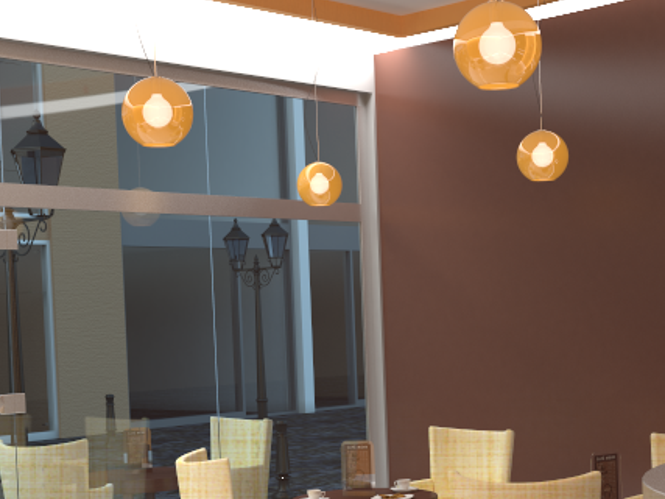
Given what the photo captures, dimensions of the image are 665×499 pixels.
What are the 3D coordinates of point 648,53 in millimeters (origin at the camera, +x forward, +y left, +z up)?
(9156, -2084, 1282)

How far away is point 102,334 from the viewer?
904cm

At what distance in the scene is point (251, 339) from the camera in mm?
9970

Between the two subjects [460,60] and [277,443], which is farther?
[277,443]

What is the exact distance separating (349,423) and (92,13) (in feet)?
11.9

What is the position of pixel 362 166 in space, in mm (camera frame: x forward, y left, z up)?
(10916, -235, 644)

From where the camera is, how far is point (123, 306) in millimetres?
9180

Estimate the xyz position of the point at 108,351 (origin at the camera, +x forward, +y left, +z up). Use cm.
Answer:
(906, 146, -67)

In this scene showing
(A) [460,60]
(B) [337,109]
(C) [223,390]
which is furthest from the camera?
(B) [337,109]

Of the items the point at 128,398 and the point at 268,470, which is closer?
the point at 128,398

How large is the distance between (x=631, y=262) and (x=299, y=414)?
2.73m

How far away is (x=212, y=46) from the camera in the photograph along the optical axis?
978 cm

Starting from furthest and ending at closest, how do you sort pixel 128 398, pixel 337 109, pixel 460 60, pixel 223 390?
pixel 337 109 > pixel 223 390 > pixel 128 398 > pixel 460 60

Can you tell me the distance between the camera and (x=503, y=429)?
10024 millimetres

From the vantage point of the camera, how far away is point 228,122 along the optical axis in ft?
32.6

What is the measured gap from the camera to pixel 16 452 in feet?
27.9

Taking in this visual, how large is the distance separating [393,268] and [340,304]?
1.70ft

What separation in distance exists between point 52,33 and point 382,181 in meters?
3.07

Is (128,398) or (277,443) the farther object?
(277,443)

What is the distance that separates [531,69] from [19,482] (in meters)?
5.07

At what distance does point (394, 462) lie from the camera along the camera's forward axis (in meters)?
10.8

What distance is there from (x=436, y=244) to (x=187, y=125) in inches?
189

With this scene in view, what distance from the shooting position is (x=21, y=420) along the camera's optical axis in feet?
28.1
